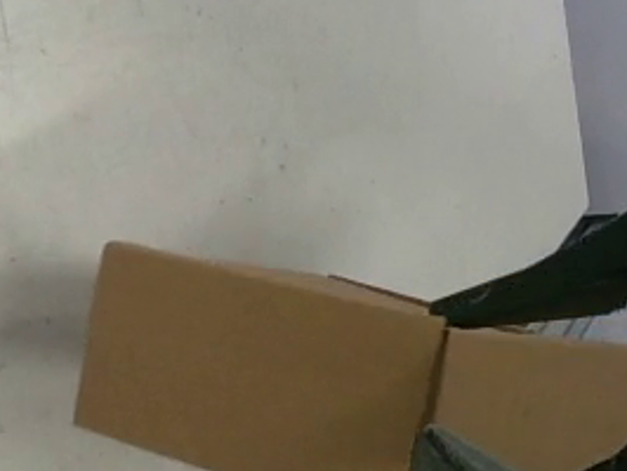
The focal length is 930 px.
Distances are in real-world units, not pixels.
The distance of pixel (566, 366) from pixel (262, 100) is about 0.225 meters.
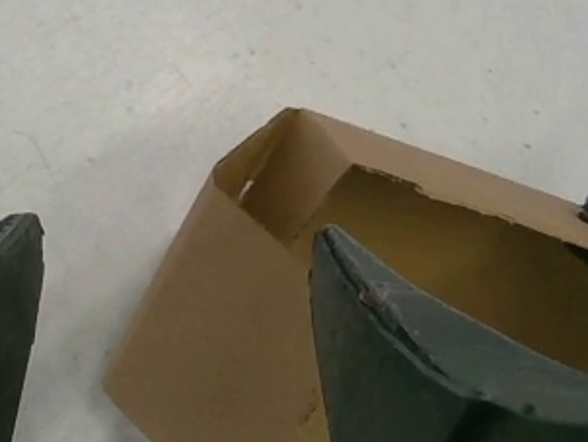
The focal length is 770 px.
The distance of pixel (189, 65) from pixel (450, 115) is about 0.129 meters.
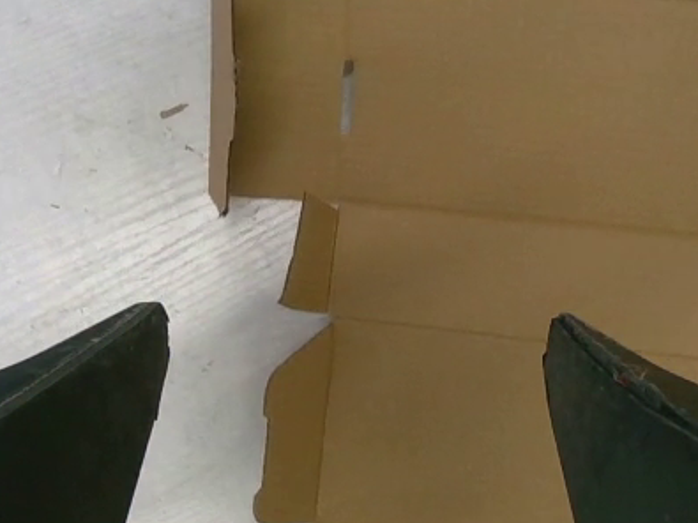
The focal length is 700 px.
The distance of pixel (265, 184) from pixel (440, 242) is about 0.079 meters.
